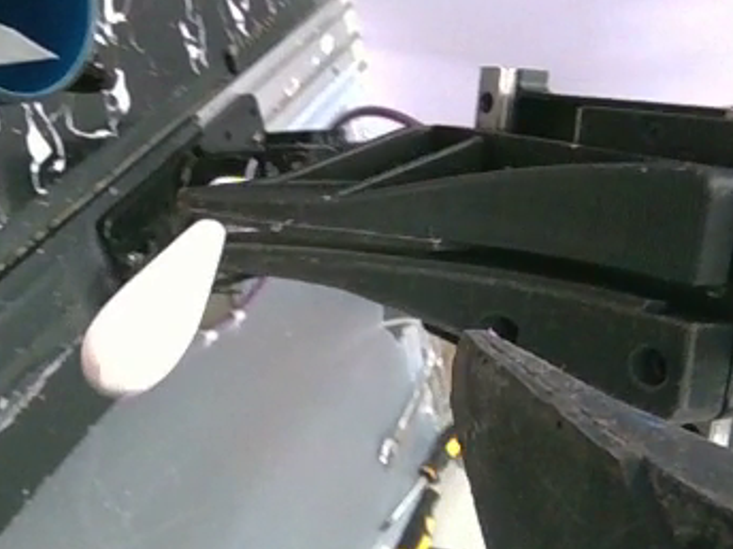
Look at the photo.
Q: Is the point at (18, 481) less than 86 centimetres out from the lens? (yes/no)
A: Yes.
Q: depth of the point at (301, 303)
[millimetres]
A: 786
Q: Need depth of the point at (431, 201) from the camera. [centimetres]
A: 21.4
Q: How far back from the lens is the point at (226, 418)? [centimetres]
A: 69.1
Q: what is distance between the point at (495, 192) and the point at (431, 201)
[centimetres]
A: 1.4
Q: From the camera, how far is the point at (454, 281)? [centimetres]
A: 21.4
